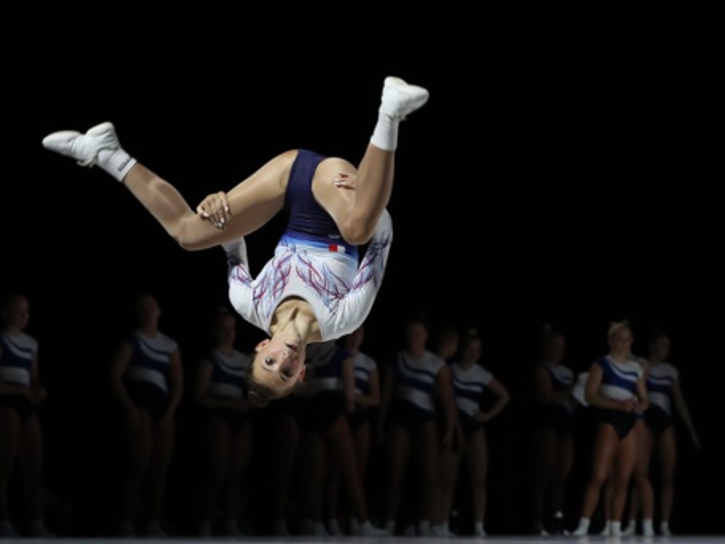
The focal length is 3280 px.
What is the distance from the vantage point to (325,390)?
17275mm

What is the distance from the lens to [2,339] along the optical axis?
16.3 m

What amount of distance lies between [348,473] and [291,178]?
728 cm

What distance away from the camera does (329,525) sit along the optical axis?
17.5 meters

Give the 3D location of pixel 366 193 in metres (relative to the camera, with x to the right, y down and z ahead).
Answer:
(0.01, -0.22, 9.33)

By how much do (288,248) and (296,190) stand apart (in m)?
0.24

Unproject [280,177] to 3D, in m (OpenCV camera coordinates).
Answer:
(-0.26, -0.30, 10.28)

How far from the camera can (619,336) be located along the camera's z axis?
18.6m

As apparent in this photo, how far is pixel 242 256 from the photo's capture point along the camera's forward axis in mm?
10746

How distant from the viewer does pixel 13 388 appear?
53.0ft

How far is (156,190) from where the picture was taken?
10.3 m

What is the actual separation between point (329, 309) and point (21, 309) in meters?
6.61

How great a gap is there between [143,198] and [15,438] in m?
5.94

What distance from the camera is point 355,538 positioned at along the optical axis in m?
15.1

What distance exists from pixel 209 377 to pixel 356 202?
305 inches

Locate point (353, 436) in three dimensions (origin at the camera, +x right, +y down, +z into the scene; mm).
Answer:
(-48, 905, 18025)

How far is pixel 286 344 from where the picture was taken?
9395 millimetres

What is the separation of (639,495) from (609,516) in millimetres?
807
